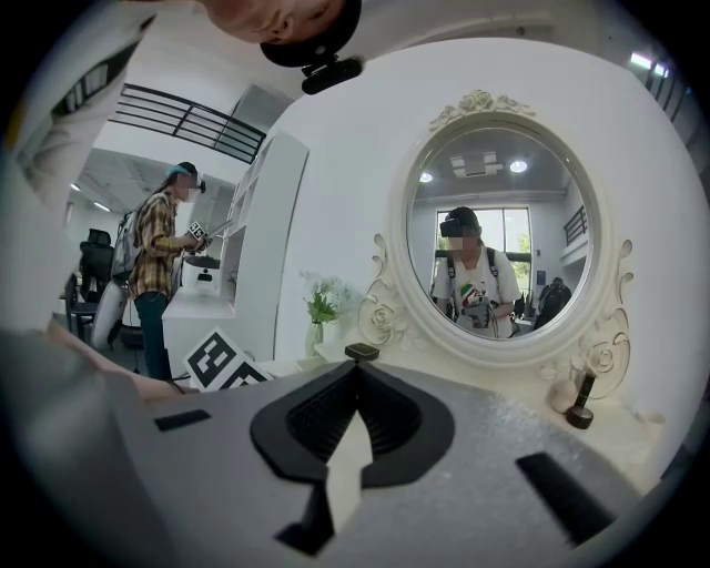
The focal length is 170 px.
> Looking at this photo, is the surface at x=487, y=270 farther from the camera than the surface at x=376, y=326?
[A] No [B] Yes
[A]
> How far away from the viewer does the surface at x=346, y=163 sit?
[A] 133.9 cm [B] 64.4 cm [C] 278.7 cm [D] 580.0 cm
[B]
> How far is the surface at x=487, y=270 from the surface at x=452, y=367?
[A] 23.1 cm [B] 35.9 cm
[A]
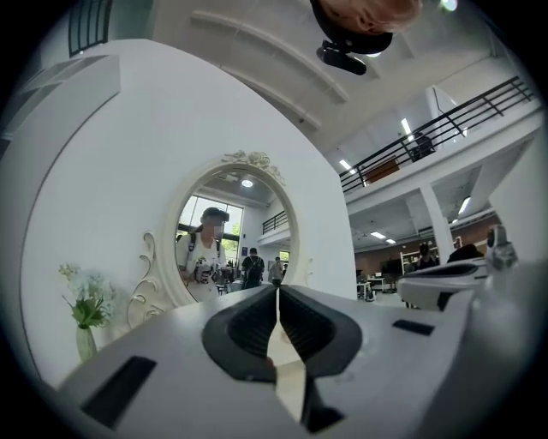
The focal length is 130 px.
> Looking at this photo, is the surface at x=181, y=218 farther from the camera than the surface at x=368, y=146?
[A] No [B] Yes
[A]
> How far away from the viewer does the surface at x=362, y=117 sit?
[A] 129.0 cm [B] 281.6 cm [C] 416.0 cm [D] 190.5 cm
[B]
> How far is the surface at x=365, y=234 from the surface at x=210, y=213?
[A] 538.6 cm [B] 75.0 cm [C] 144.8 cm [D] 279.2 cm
[A]
